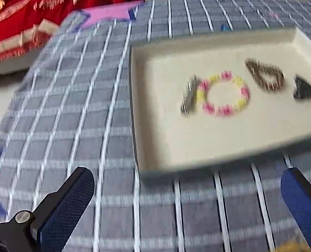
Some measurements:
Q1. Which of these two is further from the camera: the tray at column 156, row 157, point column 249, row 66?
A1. Point column 249, row 66.

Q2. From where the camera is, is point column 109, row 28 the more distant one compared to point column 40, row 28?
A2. No

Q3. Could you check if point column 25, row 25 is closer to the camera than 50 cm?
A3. No

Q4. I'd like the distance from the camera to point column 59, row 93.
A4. 31.9 cm from the camera.

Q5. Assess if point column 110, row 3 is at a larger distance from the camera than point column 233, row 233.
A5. Yes

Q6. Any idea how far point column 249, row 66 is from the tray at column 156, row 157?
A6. They're about 16.9 cm apart.

